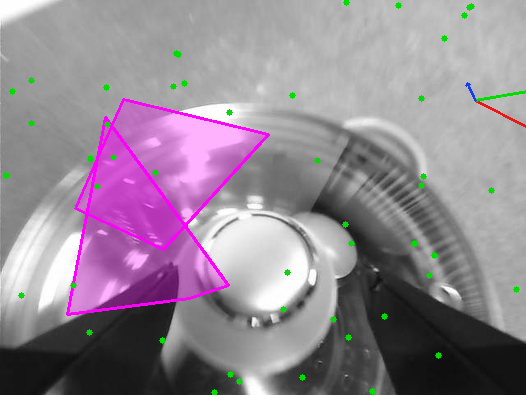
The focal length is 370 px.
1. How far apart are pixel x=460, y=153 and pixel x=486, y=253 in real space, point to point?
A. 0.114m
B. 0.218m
A. 0.114m
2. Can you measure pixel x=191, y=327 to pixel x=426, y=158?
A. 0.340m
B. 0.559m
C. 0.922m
A. 0.340m
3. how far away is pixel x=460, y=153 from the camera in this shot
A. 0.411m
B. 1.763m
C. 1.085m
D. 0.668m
A. 0.411m
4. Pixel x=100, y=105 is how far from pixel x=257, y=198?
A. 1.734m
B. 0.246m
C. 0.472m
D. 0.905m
B. 0.246m
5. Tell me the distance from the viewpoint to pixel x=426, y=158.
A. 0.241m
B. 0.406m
B. 0.406m
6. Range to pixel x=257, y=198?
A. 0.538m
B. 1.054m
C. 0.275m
C. 0.275m
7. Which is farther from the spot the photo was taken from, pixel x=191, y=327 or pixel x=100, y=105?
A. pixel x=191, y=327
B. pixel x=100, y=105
B. pixel x=100, y=105
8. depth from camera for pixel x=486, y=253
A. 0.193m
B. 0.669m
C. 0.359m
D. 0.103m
C. 0.359m
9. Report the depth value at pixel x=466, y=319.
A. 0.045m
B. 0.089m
B. 0.089m
